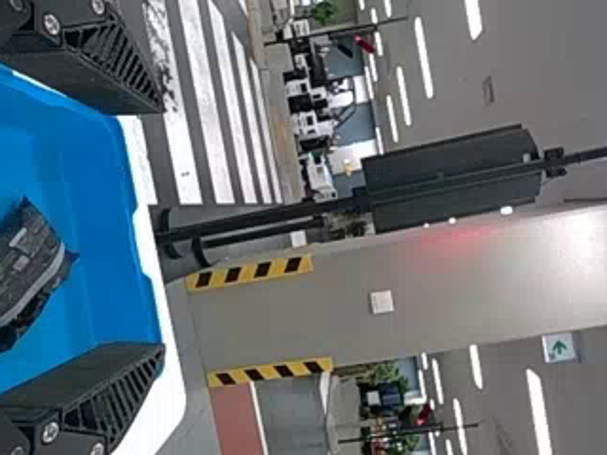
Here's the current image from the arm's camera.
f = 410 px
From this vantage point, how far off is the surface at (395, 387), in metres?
About 8.985 metres
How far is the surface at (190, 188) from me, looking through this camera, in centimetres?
About 294.7 centimetres
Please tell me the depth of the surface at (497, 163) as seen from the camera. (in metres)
About 1.661 metres
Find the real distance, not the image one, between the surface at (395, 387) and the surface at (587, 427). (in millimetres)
About 5967 millimetres
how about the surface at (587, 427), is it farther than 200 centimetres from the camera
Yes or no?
Yes
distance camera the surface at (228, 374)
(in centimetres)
About 258.7 centimetres
